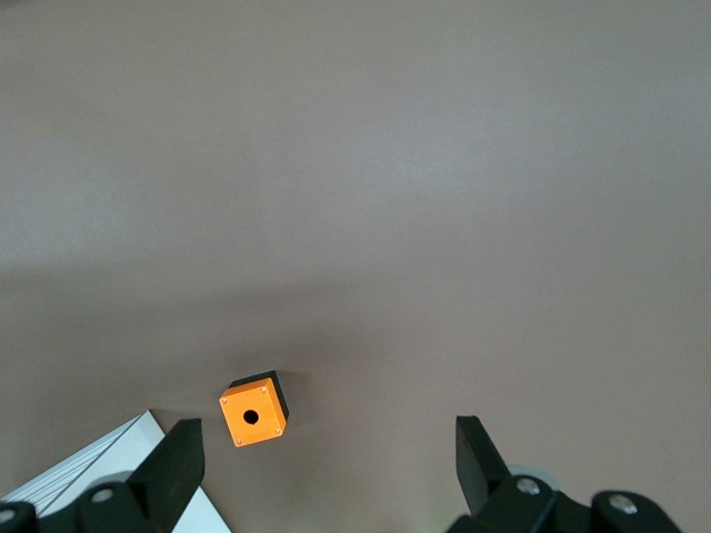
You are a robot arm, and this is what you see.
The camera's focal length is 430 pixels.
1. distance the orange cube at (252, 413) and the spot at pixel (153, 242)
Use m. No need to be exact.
0.29 meters
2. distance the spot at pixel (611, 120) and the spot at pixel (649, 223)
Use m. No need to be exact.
0.16 meters
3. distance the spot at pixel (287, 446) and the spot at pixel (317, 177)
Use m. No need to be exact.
0.42 meters
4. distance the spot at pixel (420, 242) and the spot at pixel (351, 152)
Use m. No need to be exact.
0.16 meters
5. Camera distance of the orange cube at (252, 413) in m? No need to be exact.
0.62 meters
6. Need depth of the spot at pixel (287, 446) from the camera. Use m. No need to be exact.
0.68 meters
